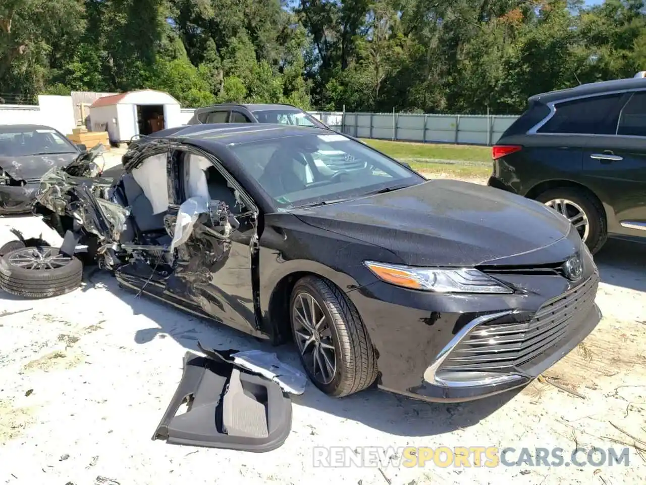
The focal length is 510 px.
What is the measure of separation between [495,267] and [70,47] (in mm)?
40784

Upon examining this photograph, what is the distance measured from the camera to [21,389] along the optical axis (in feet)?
11.4

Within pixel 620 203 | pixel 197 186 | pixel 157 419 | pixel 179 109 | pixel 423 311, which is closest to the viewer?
pixel 423 311

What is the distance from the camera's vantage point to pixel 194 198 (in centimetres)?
391

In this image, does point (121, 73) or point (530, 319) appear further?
point (121, 73)

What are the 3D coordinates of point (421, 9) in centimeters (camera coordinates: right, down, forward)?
(895, -2112, 4659)

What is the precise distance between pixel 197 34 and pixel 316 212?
47.3 metres

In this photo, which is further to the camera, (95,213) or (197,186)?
(95,213)

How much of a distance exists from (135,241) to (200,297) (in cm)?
150

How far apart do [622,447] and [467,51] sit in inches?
1864

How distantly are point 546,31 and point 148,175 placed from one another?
4365cm

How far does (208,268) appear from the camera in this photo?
3.81 m

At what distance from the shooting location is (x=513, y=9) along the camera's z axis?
151ft

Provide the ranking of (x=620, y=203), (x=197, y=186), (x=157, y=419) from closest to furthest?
1. (x=157, y=419)
2. (x=197, y=186)
3. (x=620, y=203)

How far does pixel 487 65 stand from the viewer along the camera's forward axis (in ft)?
139

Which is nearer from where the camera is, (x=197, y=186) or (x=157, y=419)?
(x=157, y=419)

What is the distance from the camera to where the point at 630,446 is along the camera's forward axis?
2.67 metres

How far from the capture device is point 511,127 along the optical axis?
5918mm

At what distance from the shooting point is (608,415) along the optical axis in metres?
2.93

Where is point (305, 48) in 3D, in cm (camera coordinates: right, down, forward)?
(-175, -1940, 5150)

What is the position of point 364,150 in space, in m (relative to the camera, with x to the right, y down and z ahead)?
(0.36, -0.81, 4.50)

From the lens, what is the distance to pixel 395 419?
300 centimetres

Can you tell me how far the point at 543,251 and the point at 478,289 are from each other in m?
0.53
